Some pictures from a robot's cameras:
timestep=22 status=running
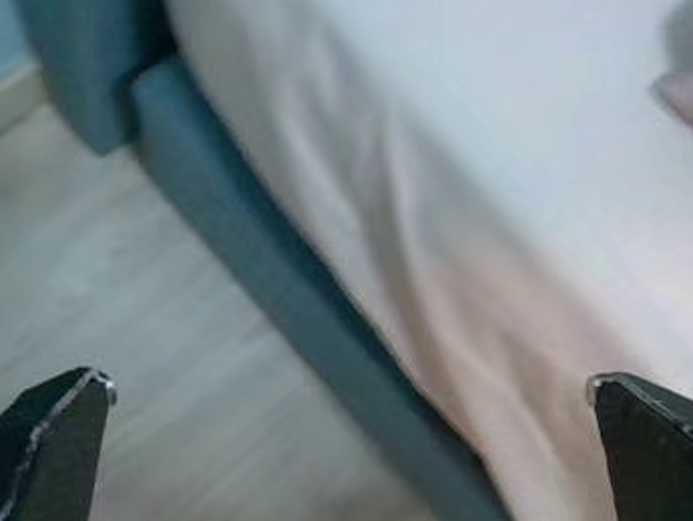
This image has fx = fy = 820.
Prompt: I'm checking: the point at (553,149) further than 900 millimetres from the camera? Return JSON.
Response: {"result": false}

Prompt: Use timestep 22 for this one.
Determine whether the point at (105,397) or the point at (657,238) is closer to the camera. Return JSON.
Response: {"result": "point at (105,397)"}

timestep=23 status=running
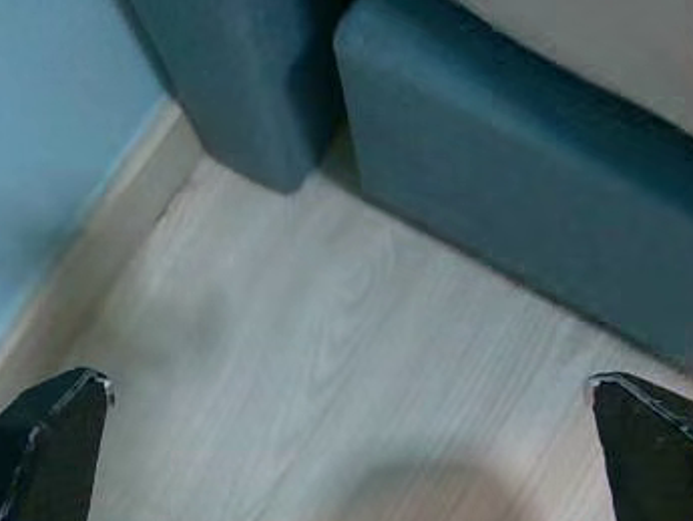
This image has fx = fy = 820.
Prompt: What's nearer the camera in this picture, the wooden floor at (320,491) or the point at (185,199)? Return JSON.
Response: {"result": "wooden floor at (320,491)"}

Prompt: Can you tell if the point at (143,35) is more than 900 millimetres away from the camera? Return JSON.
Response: {"result": false}

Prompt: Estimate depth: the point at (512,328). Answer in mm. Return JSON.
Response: {"result_mm": 596}

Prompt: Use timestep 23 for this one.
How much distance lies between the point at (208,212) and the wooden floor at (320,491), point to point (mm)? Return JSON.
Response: {"result_mm": 239}

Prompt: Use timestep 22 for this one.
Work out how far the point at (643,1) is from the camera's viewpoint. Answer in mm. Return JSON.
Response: {"result_mm": 389}

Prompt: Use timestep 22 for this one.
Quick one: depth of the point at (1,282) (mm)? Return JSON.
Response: {"result_mm": 770}

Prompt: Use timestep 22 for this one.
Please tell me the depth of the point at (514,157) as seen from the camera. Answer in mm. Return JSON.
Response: {"result_mm": 357}

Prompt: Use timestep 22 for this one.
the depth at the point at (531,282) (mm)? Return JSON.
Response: {"result_mm": 356}

